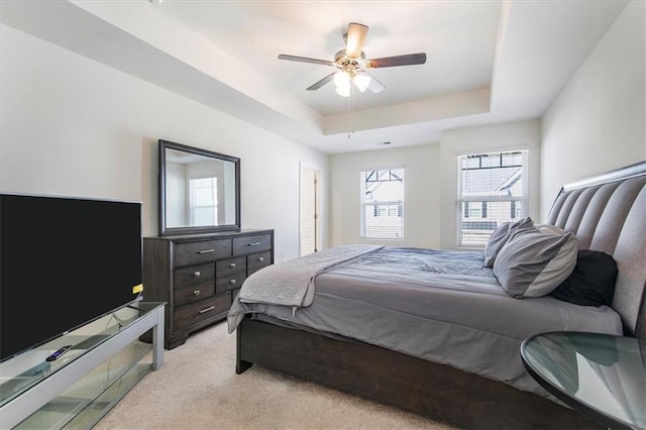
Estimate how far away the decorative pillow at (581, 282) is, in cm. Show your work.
Endpoints: (549, 294), (614, 294)
True size ≈ 30.4 cm
Apparent size = 614 - 549 = 65 px
Focal length ≈ 290 px
Depth = focal length · true size / apparent size = 290 · 30.4 / 65 = 135.6 cm
